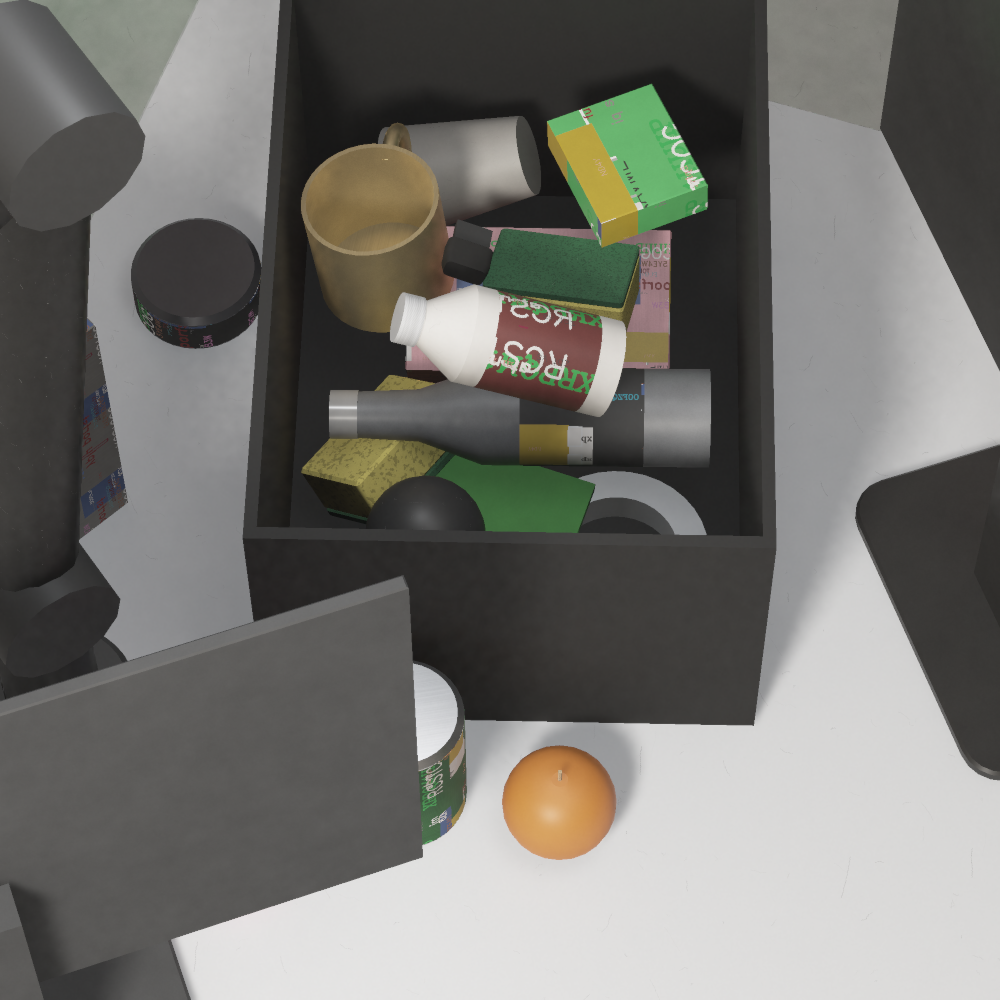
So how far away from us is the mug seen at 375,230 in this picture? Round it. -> 2.2 m
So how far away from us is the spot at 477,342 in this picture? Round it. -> 2.1 m
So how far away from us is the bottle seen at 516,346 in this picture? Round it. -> 2.1 m
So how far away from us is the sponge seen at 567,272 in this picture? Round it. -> 2.2 m
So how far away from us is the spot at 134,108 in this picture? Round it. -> 3.3 m
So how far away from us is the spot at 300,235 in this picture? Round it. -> 2.3 m
